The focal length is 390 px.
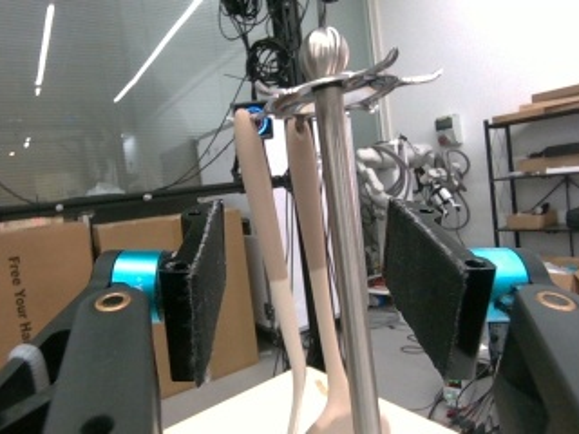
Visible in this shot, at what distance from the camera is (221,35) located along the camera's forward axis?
118.55 inches

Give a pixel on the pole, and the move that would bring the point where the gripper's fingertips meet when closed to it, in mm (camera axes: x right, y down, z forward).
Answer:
(346, 235), offset (33, 6, 135)

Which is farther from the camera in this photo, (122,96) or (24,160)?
(122,96)

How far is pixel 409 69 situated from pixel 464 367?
3.786 m

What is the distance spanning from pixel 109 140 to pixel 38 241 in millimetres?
1167

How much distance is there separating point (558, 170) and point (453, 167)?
72.2 cm

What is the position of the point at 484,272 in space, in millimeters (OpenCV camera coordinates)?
(35, 10, 72)

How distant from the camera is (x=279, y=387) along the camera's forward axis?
0.667 m

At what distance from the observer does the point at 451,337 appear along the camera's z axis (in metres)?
0.077

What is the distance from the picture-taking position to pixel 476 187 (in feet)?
10.268

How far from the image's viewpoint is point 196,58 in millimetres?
2903

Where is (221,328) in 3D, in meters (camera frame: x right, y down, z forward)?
(-0.364, 0.593, 2.076)

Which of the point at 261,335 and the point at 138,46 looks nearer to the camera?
the point at 261,335

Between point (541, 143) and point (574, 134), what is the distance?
0.611 ft

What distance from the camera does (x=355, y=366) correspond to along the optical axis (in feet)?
0.833

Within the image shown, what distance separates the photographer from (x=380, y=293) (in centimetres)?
286.0

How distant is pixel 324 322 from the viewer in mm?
287
